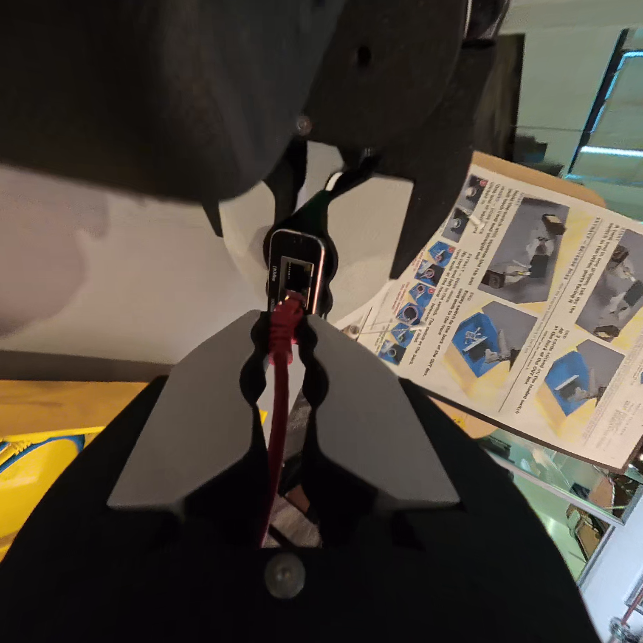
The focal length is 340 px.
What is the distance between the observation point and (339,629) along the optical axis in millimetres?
43

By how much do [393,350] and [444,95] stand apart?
0.40m

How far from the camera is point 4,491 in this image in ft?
0.91

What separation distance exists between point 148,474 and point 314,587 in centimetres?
3.9

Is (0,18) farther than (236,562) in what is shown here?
No

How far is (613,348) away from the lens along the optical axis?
1.519ft

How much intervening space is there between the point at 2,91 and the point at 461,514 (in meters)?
0.08

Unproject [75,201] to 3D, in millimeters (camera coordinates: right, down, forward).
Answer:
(-195, -93, 255)

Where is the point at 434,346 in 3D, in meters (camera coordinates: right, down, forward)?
(0.146, 0.035, 0.470)

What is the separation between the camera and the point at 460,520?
0.203ft

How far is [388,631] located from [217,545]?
0.03 metres

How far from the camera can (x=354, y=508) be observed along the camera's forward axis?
0.220ft

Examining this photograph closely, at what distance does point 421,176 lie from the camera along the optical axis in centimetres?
10.7

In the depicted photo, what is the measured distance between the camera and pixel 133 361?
13.79 inches

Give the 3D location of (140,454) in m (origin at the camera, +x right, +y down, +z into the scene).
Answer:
(-0.039, 0.029, 0.068)

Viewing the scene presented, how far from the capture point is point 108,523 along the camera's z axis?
0.06 meters

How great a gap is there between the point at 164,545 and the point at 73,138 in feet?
0.20

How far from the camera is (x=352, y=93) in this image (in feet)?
0.30

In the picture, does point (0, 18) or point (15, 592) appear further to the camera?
point (15, 592)

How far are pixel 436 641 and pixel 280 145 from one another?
0.07 meters
